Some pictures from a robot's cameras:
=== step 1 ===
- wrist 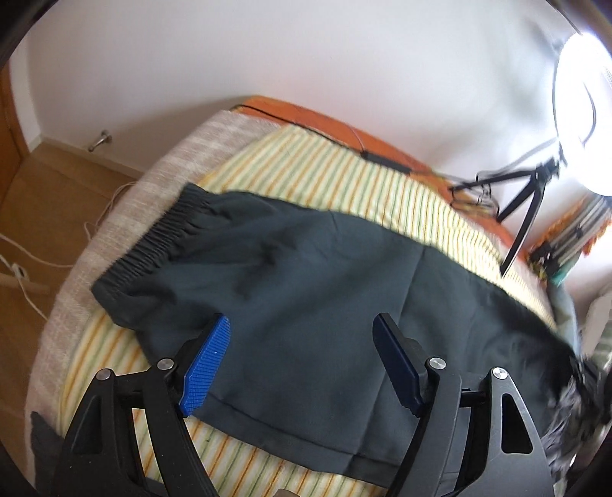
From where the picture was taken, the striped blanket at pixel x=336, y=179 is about 227 millimetres away.
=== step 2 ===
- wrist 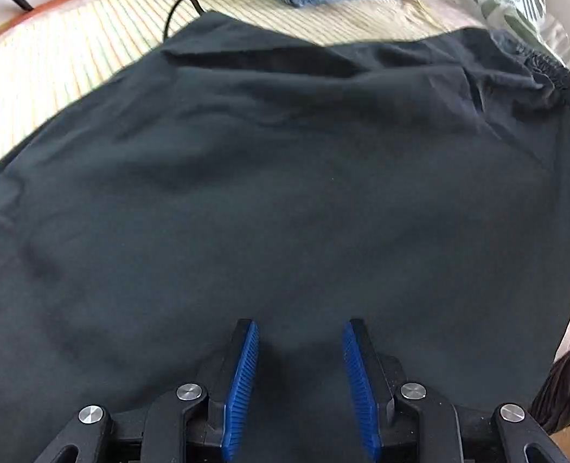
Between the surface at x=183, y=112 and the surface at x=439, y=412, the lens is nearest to the surface at x=439, y=412.
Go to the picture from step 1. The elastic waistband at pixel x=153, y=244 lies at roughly 126 millimetres from the camera.
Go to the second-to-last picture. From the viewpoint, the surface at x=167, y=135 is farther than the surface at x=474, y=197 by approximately 88 millimetres.
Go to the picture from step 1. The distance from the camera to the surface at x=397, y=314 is 155 millimetres.
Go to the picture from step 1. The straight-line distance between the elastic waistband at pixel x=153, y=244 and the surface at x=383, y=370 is 167 millimetres.
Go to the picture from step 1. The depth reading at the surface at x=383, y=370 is 133 millimetres.
